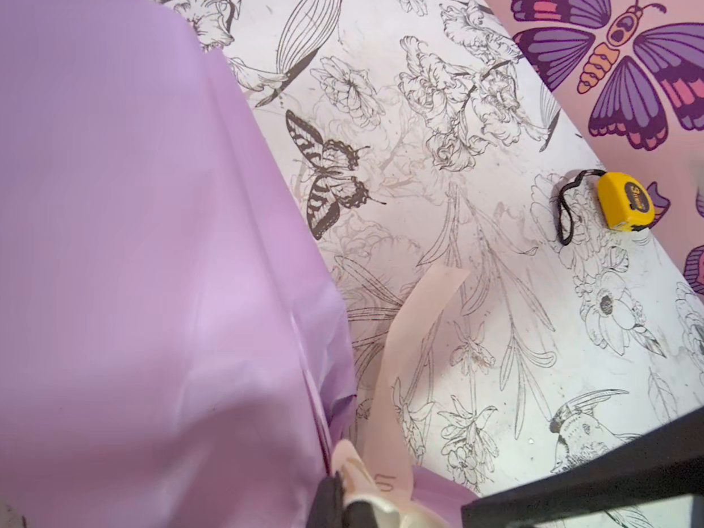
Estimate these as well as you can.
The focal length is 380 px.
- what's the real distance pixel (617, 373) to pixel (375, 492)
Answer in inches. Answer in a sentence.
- Going straight from pixel (617, 373) to pixel (375, 492) covers 12.6in.
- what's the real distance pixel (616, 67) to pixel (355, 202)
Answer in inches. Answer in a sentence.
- Going straight from pixel (616, 67) to pixel (355, 202) covers 16.5in.
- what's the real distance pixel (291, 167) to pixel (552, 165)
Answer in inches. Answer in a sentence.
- Going straight from pixel (291, 167) to pixel (552, 165) covers 11.7in.
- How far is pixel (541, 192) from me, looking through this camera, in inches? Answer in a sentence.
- Pixel (541, 192) sits 15.0in from the camera.
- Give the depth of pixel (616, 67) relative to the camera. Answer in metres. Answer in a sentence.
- Pixel (616, 67) sits 0.477m from the camera.
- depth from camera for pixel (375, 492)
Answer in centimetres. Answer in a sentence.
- Seen from the camera, pixel (375, 492) lies at a depth of 9.4cm.
